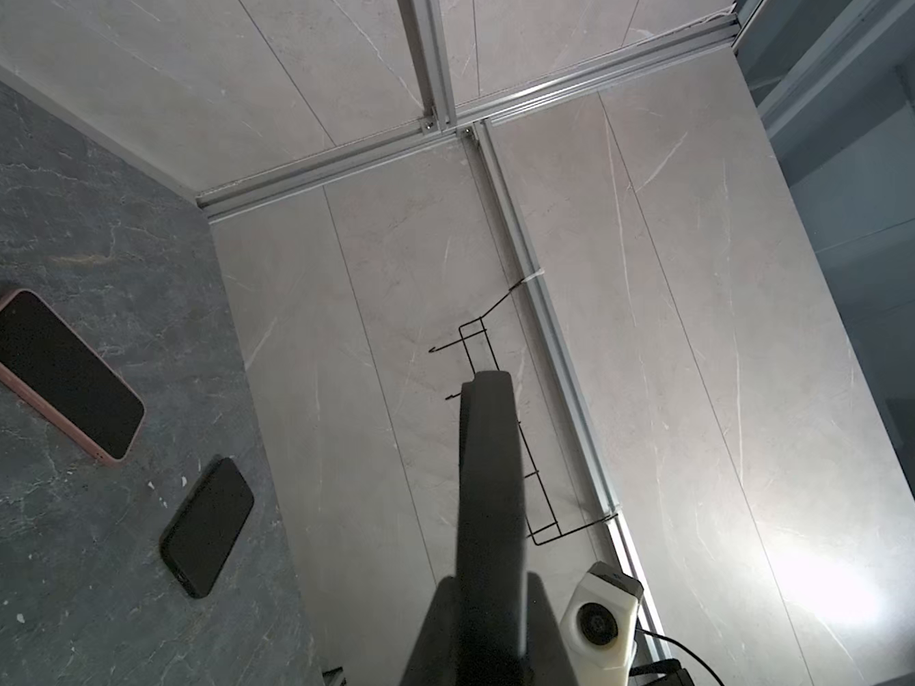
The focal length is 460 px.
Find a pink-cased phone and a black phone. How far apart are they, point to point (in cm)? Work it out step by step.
Pink-cased phone: at (52, 374), depth ≈ 38.1 cm
Black phone: at (206, 528), depth ≈ 50.5 cm
Difference across the image ≈ 17.3 cm
Depth difference = 50.5 - 38.1 = 12.4 cm
Straight-line distance = √(difference across the image² + depth difference²) = √(17.3² + 12.4²) = 21.3 cm
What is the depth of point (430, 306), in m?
0.78
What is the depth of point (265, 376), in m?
0.77
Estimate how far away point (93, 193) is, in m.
0.50
